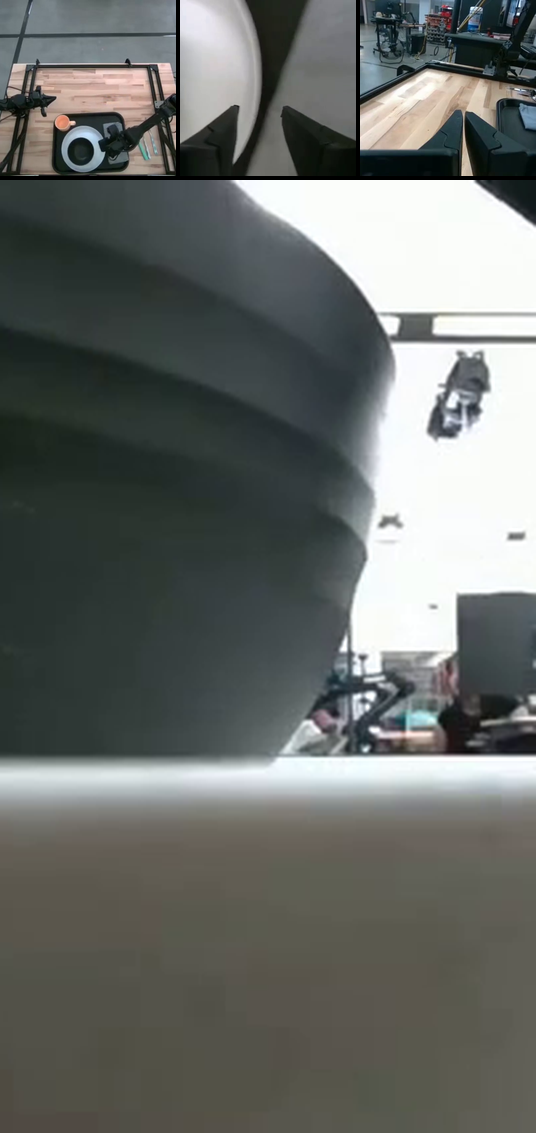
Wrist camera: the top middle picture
Q1. Which way is the napkin at <347, 63>, left or right of the gripper jaws?
a: left
b: right
A1. b

Q2. In the gripper's frame of reference, is the napkin at <347, 63> up or down from the jaws' axis, and how much?
a: 1.2 inches down
b: 1.2 inches up
A2. b

Q3. Would a 3 inches advance of the TCP along its approach vector fall short of the napkin at <347, 63>?
a: Yes
b: No
A3. b

